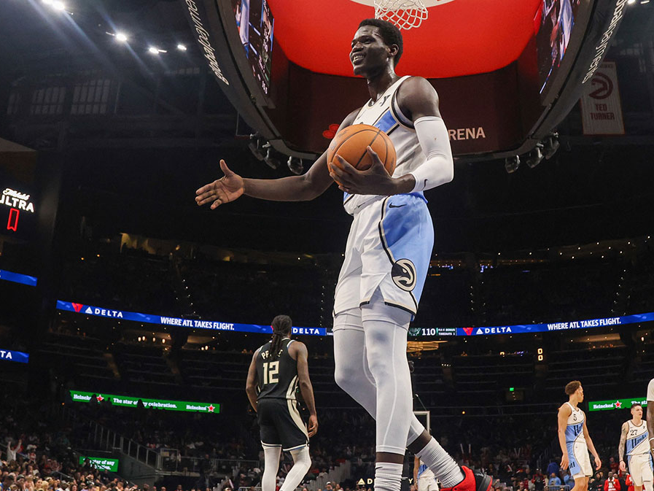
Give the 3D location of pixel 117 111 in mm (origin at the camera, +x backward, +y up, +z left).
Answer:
(-22423, 4360, 6844)

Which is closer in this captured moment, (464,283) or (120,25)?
(120,25)

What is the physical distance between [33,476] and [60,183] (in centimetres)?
1178

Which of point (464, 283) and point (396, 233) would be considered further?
point (464, 283)

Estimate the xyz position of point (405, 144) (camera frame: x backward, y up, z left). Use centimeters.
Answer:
(-319, 48, -37)

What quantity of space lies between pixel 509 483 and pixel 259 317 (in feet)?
40.1

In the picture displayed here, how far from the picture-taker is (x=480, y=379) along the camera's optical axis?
30.1m

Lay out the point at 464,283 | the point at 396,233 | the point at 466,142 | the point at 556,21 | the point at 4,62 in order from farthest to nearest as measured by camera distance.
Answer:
the point at 464,283 > the point at 4,62 > the point at 466,142 > the point at 556,21 > the point at 396,233

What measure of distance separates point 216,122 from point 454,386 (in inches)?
641

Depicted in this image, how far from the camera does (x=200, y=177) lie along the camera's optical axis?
2775 cm

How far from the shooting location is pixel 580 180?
27.9 metres

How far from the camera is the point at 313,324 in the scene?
29.3m

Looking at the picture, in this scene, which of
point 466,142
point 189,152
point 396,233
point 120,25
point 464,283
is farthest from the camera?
point 464,283

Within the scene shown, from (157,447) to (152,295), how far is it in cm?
640

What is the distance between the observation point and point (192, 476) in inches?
905

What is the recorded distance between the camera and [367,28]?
10.9ft

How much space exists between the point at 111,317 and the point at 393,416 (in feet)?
84.0

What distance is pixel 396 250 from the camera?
2.90 metres

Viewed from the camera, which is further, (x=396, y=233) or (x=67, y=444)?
(x=67, y=444)

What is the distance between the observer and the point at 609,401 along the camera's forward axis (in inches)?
1058

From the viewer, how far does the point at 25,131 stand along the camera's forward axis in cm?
2257

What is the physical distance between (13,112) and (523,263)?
22675 mm

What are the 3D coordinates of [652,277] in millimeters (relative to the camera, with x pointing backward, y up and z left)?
(-27965, -1364, -13842)
